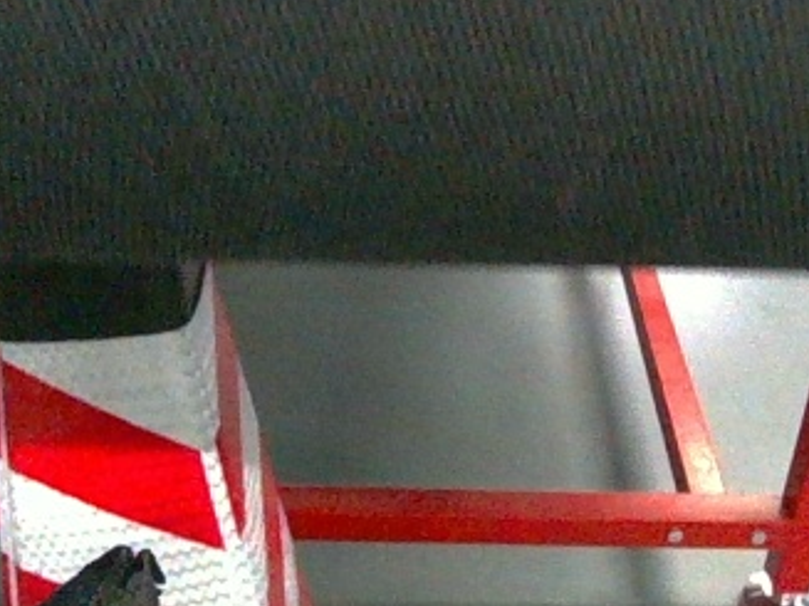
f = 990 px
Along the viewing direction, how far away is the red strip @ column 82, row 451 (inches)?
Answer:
21.0 in
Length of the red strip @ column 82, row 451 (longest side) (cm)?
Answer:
12.5 cm
